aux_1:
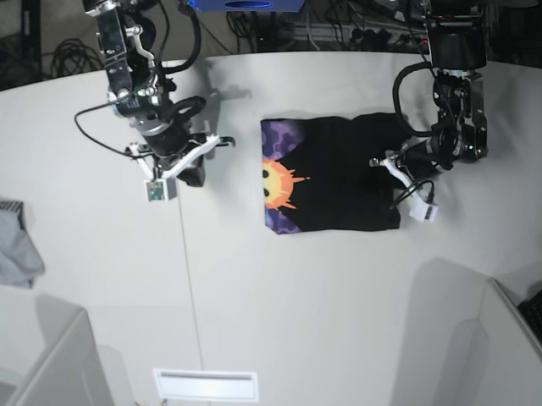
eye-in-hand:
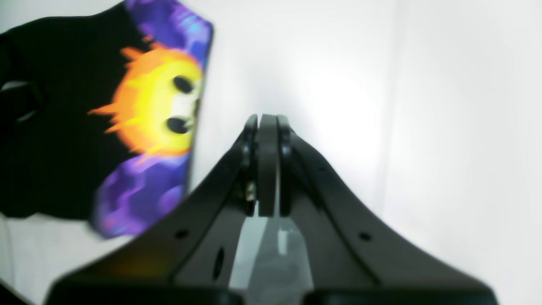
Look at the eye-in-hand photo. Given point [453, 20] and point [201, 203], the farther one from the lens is point [453, 20].
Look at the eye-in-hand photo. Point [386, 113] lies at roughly nineteen centimetres from the camera.
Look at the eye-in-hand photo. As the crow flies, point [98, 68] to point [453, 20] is thirty-one centimetres.
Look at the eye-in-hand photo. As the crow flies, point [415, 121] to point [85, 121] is twenty-nine centimetres.
